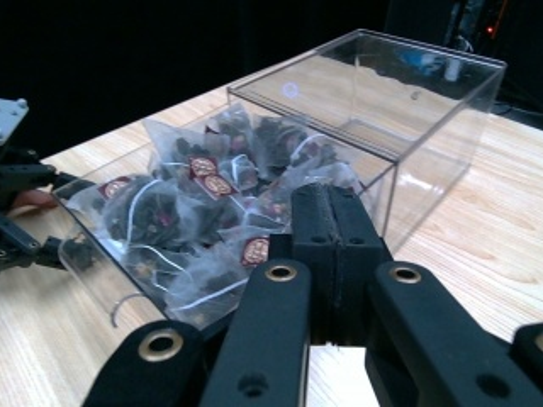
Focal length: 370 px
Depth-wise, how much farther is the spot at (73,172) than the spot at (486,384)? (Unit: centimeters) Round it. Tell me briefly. Approximately 37 cm.
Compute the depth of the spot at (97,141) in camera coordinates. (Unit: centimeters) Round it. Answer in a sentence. It's about 46 cm away.
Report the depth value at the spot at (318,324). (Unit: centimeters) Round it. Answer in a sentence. I'd say 8 cm.
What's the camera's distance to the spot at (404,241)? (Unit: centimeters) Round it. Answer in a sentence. It's 31 cm away.
